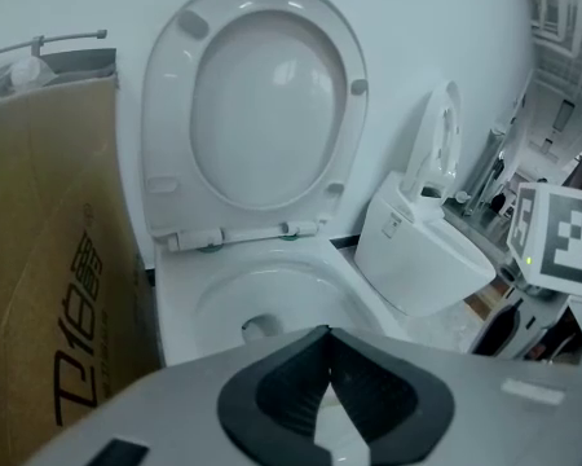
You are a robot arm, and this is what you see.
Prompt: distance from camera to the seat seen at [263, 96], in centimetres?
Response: I'd say 25 centimetres.

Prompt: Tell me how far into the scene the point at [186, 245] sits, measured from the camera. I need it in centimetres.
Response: I'd estimate 31 centimetres.

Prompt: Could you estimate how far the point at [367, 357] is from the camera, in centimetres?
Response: Roughly 6 centimetres.

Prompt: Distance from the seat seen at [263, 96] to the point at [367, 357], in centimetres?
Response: 32 centimetres

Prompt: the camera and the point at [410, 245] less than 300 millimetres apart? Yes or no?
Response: No.

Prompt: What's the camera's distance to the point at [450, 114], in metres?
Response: It's 0.63 metres away.

